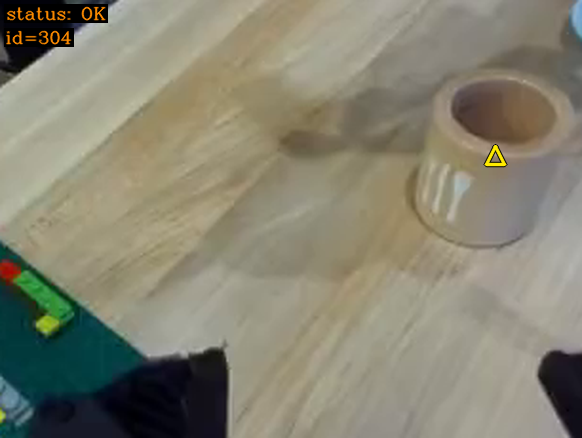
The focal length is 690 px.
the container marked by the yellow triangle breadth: 2.2 inches.
